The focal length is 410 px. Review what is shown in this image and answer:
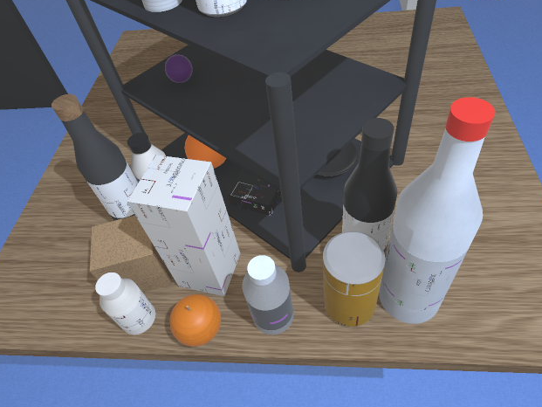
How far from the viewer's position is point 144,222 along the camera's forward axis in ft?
1.48

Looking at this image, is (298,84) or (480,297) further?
(298,84)

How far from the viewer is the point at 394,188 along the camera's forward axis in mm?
453

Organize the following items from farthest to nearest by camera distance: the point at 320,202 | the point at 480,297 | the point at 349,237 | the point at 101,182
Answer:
1. the point at 320,202
2. the point at 101,182
3. the point at 480,297
4. the point at 349,237

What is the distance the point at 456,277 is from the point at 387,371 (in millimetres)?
937

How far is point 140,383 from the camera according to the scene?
1.41 metres

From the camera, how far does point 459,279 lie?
1.754 ft

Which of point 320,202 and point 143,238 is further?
point 320,202

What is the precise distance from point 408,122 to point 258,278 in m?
0.34

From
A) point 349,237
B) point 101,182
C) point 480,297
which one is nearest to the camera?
point 349,237

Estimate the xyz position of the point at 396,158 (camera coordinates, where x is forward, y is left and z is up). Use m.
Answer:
(0.659, -0.204, 0.073)

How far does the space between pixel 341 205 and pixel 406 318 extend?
195 mm

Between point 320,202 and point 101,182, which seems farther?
point 320,202

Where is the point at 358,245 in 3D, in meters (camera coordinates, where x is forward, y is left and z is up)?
(0.442, -0.095, -0.046)

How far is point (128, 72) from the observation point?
93.8 cm

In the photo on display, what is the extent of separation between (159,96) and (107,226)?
20.3 cm

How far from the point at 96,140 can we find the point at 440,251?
426 mm

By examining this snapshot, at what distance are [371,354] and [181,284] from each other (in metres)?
0.27

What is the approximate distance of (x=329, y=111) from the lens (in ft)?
1.76

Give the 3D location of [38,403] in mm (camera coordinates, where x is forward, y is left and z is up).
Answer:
(1402, 799, -689)

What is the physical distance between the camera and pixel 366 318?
49.7cm

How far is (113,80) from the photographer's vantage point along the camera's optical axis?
23.73 inches

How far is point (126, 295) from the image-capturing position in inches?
19.07
